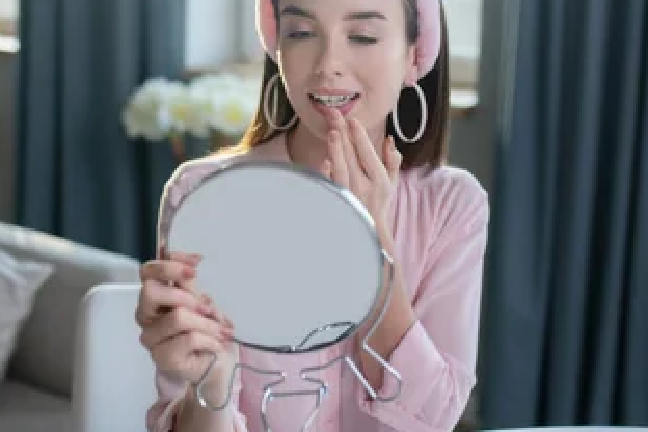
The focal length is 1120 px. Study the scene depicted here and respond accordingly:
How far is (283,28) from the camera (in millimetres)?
1020

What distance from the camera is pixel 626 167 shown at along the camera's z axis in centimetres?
218

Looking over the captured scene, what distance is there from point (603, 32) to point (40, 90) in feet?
5.83

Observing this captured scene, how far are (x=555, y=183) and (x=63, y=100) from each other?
156cm

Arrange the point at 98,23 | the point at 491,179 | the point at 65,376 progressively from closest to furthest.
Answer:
the point at 65,376 < the point at 491,179 < the point at 98,23

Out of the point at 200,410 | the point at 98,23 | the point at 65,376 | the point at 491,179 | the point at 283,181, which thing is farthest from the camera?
the point at 98,23

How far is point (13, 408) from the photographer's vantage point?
6.72 ft

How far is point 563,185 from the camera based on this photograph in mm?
2306

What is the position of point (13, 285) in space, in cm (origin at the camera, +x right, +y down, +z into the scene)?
(-55, 12, 200)

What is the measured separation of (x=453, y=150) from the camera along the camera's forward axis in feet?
8.78

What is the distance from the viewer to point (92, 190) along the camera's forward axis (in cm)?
325

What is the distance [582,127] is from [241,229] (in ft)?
4.85

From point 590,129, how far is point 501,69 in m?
0.32

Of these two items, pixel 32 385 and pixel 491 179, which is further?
pixel 491 179

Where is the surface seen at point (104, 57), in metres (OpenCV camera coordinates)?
(-0.62, -0.45, 3.15)

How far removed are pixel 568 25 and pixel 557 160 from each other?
280mm

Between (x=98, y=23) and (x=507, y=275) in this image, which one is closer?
(x=507, y=275)

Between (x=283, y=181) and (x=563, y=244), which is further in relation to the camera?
(x=563, y=244)

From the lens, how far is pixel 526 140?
2.33m

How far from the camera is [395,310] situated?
1050 millimetres

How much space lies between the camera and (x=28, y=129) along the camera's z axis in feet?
10.9

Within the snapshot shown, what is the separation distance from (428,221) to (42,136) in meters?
2.35

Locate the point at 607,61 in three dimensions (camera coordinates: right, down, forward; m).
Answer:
(0.57, -0.31, 2.22)
